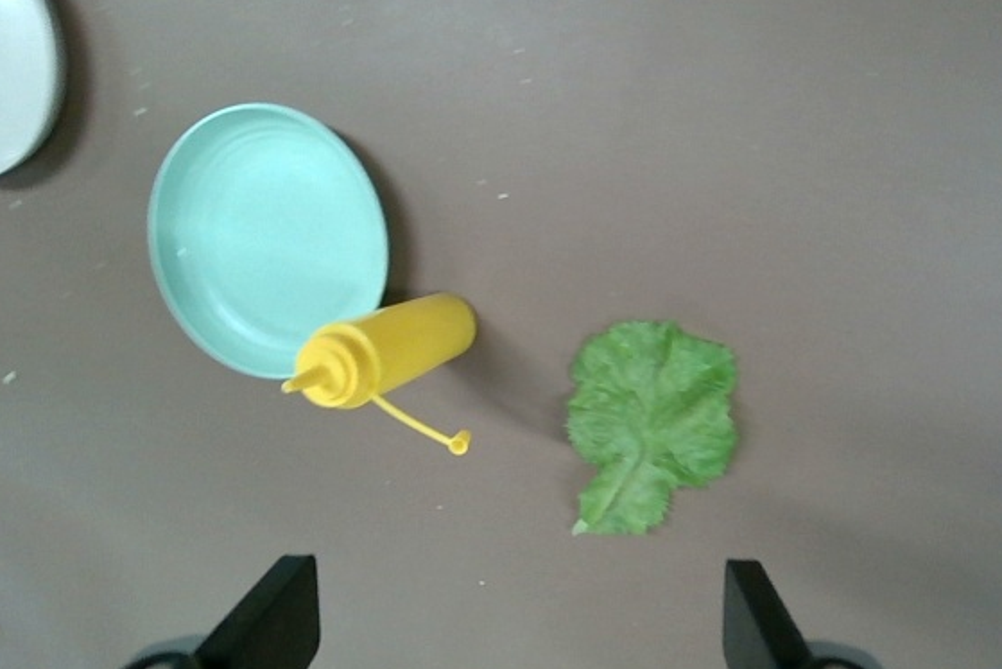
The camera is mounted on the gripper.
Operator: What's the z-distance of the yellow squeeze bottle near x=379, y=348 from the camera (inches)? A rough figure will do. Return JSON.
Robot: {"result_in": 15}
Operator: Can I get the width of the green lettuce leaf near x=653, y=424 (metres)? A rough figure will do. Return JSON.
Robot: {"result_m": 0.11}
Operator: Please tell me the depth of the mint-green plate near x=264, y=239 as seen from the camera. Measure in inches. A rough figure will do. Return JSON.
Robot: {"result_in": 21}
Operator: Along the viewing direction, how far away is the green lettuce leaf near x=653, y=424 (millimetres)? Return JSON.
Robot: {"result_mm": 468}
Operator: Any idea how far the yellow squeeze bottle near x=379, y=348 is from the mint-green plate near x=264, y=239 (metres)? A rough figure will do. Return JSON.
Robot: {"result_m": 0.21}
